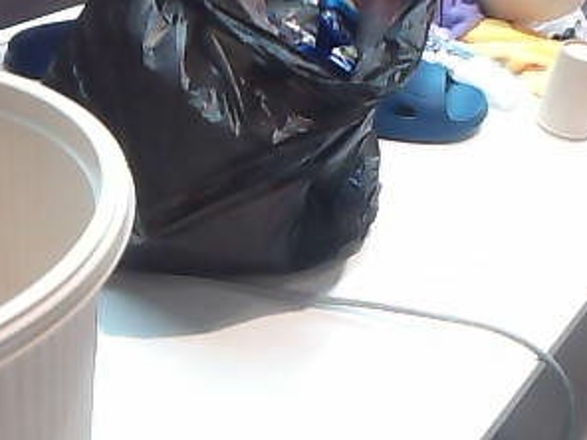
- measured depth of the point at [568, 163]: 0.975 metres.
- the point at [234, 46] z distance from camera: 0.634 metres.
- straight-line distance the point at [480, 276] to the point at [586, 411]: 1.055 metres.
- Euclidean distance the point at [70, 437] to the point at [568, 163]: 0.668 metres.
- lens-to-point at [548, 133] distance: 1.022 metres.
